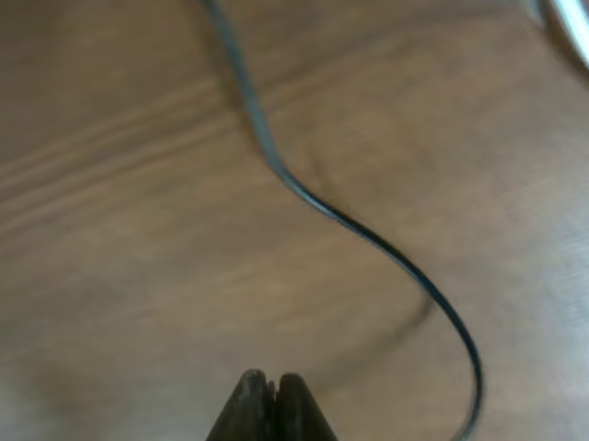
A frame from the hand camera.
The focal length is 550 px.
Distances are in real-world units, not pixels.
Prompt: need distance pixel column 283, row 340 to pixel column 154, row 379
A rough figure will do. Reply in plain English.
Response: Pixel column 283, row 340 and pixel column 154, row 379 are 80 mm apart.

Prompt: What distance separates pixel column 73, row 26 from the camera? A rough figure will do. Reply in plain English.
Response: The distance from the camera to pixel column 73, row 26 is 261 mm.

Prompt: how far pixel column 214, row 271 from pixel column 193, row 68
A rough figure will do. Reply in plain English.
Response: Straight-line distance, pixel column 214, row 271 to pixel column 193, row 68: 103 mm.

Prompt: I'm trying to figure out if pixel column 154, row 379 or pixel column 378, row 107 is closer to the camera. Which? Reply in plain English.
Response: Depth-wise, of pixel column 154, row 379 and pixel column 378, row 107, the nearer is pixel column 378, row 107.

